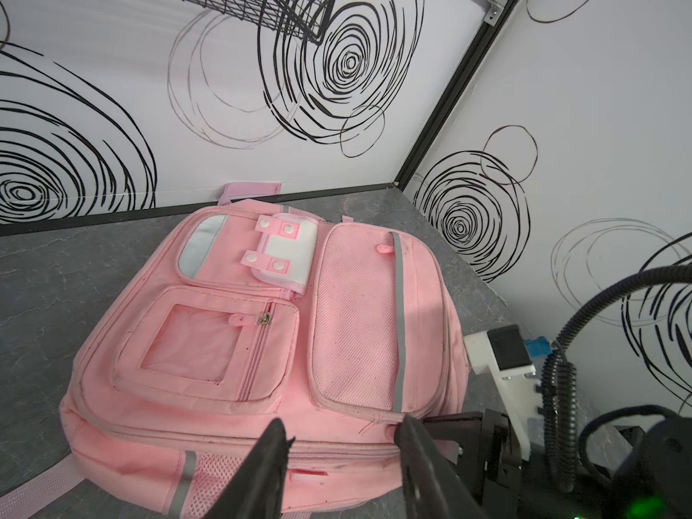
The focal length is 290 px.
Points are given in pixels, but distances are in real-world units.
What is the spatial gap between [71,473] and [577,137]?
84.0cm

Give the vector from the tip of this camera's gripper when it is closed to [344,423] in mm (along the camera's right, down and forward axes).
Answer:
(-1, 86, 167)

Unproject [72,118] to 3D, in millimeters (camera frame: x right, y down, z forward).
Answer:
(-333, -160, 354)

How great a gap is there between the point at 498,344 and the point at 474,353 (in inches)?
0.79

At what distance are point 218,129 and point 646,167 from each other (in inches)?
28.11

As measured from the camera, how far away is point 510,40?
0.605 metres

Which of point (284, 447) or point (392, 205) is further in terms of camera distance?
point (392, 205)

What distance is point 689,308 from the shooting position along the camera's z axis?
48.5cm

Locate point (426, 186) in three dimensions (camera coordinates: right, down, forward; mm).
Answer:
(225, -191, 819)

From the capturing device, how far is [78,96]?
1.127ft

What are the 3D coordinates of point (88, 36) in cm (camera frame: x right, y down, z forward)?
(-27.8, -22.5, 31.5)

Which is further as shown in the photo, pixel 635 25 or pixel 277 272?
pixel 635 25

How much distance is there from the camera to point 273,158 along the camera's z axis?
21.92 inches

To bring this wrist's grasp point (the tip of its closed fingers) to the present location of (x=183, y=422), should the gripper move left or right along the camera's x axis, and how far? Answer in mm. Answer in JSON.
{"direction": "left", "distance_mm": 133}

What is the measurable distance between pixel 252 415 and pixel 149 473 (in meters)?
0.088

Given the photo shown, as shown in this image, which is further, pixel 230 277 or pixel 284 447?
pixel 230 277

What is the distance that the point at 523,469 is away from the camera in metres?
0.213

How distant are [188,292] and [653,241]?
0.730m

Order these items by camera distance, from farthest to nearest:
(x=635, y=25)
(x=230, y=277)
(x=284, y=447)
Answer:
1. (x=635, y=25)
2. (x=230, y=277)
3. (x=284, y=447)

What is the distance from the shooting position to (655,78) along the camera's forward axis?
1.535ft

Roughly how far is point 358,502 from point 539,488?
0.155m

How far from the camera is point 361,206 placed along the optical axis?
26.78 inches

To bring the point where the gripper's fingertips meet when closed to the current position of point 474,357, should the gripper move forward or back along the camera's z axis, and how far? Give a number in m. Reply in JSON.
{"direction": "forward", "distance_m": 0.150}

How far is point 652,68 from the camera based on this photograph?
46.8 centimetres

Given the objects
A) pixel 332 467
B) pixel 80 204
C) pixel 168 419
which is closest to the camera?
pixel 168 419

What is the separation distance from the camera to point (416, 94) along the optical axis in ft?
2.154

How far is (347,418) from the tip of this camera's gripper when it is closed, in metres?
0.186
